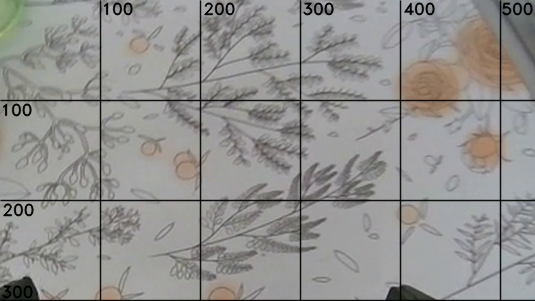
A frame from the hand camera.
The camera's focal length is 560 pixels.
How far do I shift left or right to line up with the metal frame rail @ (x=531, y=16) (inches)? right: 6.7 in
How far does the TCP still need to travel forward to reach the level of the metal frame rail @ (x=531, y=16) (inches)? ~7.8 in
